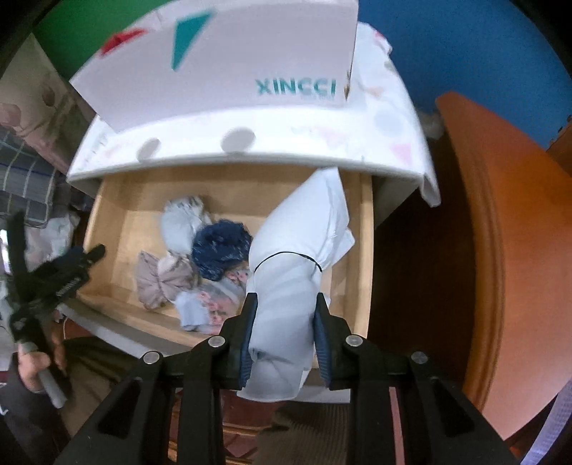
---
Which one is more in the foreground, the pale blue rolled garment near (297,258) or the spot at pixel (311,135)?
The pale blue rolled garment near (297,258)
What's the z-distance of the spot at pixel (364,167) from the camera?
About 17.4 cm
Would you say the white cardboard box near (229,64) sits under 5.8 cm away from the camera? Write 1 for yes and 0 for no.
0
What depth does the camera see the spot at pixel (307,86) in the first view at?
About 16.6 cm
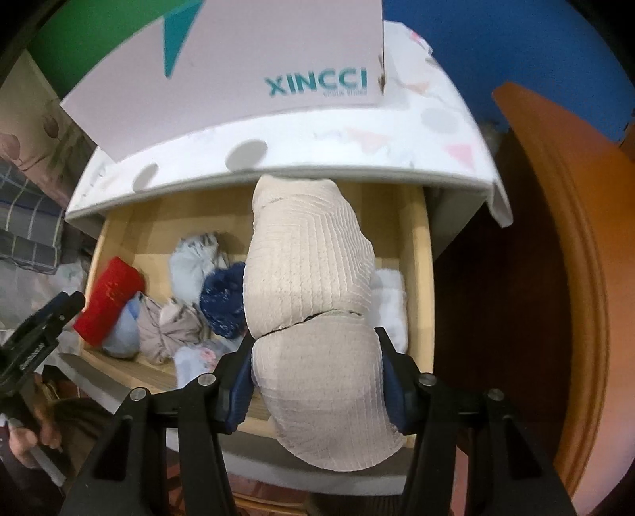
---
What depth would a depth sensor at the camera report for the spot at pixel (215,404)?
About 6.5 cm
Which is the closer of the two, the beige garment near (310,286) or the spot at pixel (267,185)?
The beige garment near (310,286)
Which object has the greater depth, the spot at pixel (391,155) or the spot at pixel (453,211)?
The spot at pixel (453,211)
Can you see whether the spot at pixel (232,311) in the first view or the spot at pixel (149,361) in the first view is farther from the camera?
The spot at pixel (232,311) in the first view
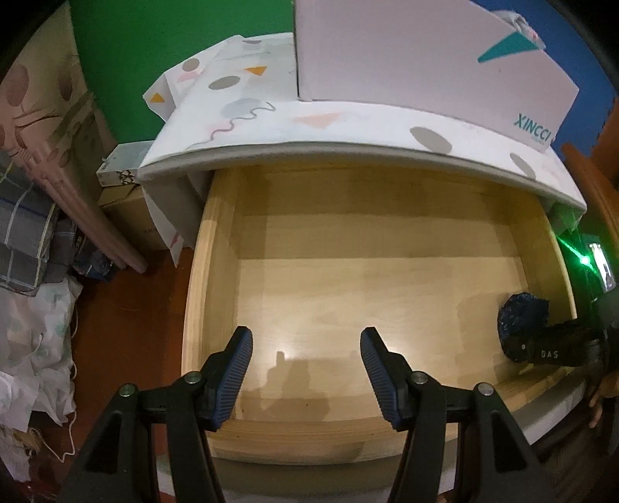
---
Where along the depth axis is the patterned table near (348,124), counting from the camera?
About 13.0 cm
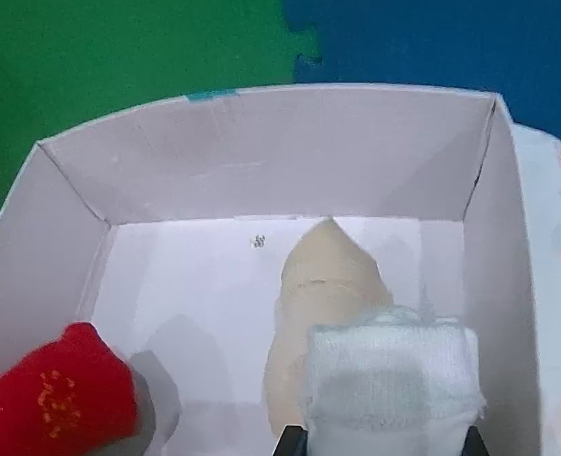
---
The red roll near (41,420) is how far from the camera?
About 15.8 cm
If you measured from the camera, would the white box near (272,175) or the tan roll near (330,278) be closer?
The tan roll
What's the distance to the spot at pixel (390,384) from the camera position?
About 8.7 cm
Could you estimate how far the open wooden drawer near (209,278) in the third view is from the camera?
About 16.5 cm
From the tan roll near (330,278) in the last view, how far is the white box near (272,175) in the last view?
About 11.0 cm
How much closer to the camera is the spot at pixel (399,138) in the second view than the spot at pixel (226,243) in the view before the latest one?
6.3 cm
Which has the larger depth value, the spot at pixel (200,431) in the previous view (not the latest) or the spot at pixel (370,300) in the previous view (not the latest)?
The spot at pixel (370,300) in the previous view (not the latest)
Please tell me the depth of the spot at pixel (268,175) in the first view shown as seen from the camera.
About 32.4 cm
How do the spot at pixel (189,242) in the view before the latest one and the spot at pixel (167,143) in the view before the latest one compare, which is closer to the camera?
The spot at pixel (167,143) in the view before the latest one
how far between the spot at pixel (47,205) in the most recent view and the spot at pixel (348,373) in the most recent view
About 27.4 cm
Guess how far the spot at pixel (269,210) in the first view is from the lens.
About 31.1 cm
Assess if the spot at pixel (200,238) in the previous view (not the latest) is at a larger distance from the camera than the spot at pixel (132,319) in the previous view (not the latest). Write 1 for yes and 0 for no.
0
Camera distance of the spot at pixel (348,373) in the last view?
About 9.1 cm
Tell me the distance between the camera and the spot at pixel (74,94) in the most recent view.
About 42.4 cm
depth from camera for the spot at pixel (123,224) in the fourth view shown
About 34.9 cm
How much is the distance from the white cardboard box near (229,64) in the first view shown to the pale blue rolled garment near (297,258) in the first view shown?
About 17.5 cm
